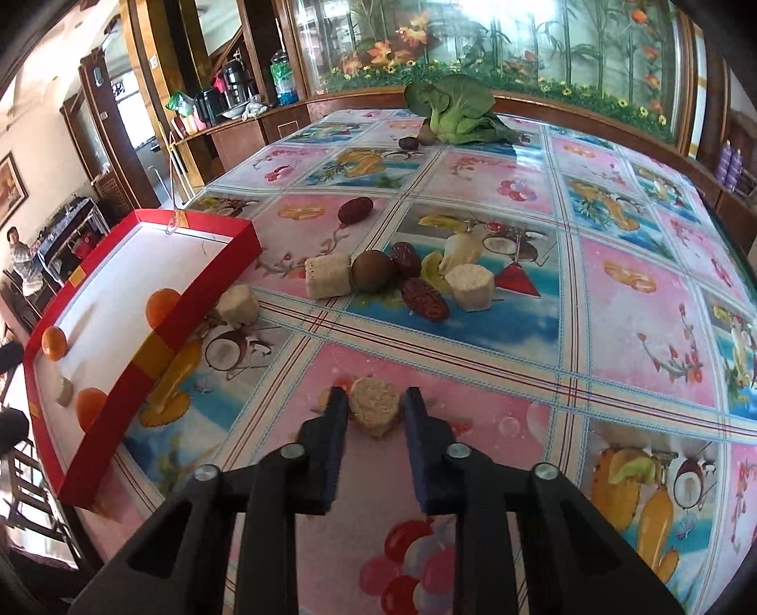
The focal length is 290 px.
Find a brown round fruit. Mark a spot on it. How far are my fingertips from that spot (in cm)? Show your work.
Where the fingertips would meet: pixel (377, 400), depth ≈ 12.9 cm
Brown round fruit: pixel (372, 276), depth ≈ 16.2 cm
Ahead = object depth - fingertip depth = 16.2 - 12.9 = 3.3 cm
Right of the fingertips ≈ -0.3 cm
Down from the fingertips ≈ -6.1 cm
Straight-line distance = √(ahead² + right² + down²) = √(3.3² + (-0.3)² + (-6.1)²) = 6.9 cm
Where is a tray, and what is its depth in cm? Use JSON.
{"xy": [156, 348], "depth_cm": 14.5}
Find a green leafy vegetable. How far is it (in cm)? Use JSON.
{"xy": [452, 114], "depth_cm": 29.5}
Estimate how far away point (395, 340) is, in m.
0.151
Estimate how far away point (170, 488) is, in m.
0.106
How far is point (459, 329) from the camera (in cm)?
15.0
